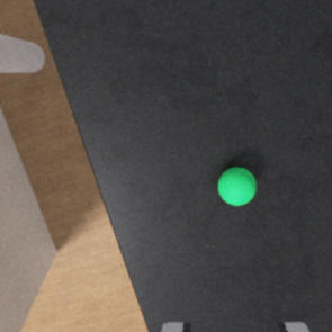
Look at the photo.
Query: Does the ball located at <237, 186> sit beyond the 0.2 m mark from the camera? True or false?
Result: true
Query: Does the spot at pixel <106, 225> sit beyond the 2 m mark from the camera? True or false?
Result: false
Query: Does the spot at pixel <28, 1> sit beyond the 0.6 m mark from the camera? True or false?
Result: true
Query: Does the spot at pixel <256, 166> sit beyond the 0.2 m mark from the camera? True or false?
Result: true
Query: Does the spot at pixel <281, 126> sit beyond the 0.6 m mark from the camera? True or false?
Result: false
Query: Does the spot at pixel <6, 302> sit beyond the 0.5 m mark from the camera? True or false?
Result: true
